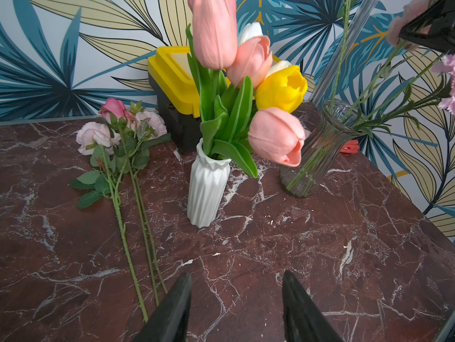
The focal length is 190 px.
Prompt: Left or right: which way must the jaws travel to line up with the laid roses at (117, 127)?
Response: Left

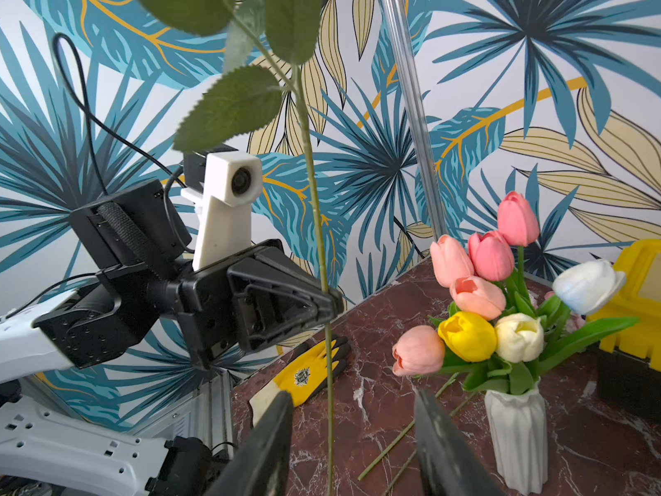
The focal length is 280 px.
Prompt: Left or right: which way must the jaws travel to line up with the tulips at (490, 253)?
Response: Right

